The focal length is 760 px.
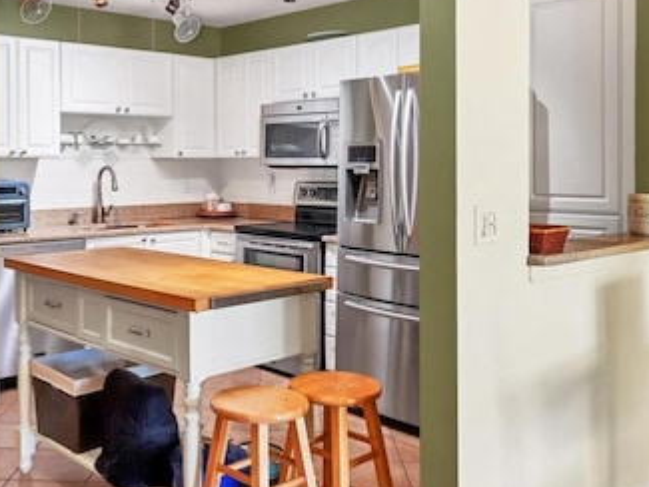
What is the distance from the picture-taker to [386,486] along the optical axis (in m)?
2.61

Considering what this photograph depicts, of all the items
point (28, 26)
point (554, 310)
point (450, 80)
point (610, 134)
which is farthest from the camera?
point (28, 26)

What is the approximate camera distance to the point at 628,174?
332 centimetres

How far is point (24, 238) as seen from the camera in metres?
4.32

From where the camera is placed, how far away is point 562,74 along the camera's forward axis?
3.45 m

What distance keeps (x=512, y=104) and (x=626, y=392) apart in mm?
1252

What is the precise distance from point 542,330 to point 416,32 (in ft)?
8.49

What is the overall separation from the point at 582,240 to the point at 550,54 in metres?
0.93

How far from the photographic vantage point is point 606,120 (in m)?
3.36

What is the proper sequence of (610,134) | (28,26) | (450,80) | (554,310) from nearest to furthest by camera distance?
(450,80) → (554,310) → (610,134) → (28,26)

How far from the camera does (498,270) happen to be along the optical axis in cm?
233

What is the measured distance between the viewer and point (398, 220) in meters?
3.97

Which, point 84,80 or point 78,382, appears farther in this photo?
point 84,80

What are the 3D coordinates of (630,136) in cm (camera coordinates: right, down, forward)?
(124, -45, 330)

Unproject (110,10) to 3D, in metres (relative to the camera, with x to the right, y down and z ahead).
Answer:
(-1.57, -1.72, 5.32)

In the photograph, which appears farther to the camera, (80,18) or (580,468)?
(80,18)

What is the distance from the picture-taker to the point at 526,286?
8.07 feet

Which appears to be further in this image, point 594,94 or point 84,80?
point 84,80

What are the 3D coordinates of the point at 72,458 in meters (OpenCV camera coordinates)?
(-0.98, 0.84, 2.94)

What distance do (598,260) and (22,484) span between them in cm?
241

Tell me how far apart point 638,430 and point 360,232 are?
1611 mm

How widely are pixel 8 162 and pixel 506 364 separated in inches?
151

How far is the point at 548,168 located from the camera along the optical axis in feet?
11.6
